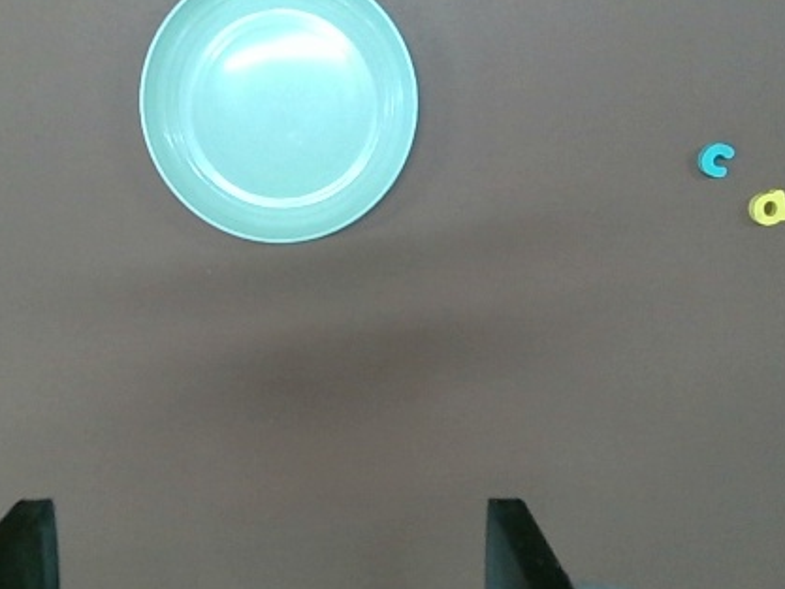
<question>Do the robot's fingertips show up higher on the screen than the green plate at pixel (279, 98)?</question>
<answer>No.</answer>
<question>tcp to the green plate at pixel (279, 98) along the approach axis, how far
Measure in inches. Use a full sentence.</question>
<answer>Along where the gripper points, the separation between its tips and the green plate at pixel (279, 98) is 15.1 in.</answer>
